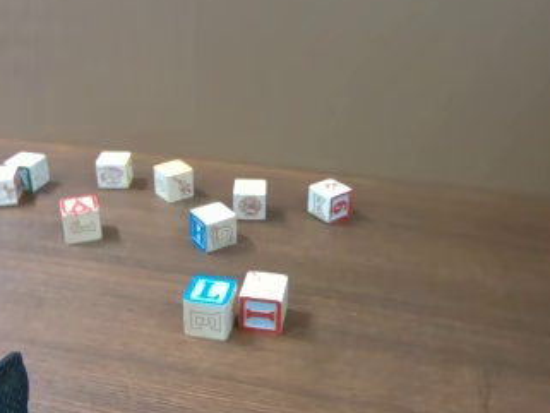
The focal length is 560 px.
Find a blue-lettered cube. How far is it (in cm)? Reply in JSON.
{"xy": [211, 218], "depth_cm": 47.0}
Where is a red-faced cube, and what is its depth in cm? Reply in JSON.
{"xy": [261, 309], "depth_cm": 37.9}
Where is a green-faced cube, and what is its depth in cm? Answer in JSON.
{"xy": [29, 161], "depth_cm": 55.6}
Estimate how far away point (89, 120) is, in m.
0.66
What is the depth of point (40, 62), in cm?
64.1
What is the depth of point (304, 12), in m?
0.57
